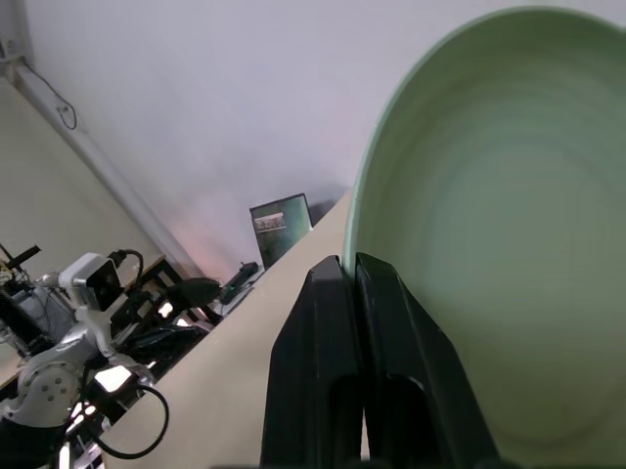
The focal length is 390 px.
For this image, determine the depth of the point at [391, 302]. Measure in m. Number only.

0.07

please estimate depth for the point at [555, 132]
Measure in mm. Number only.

141

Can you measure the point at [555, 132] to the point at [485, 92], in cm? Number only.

4

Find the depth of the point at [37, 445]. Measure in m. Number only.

0.36

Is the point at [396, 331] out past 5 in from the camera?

No.

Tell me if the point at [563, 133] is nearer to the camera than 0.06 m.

No.

